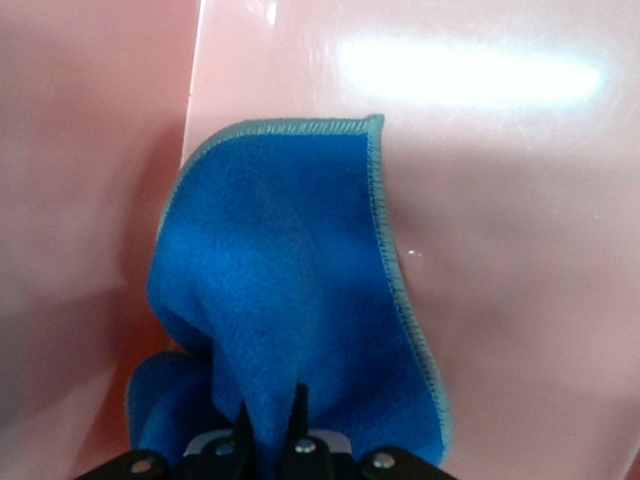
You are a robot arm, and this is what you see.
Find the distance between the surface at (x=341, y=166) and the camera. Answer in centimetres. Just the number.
18.1
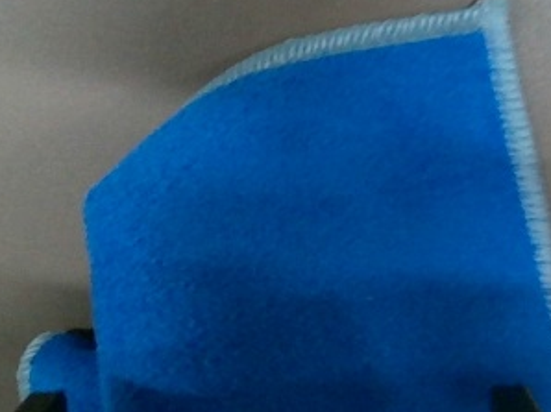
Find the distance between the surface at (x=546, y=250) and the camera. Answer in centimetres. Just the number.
17.6
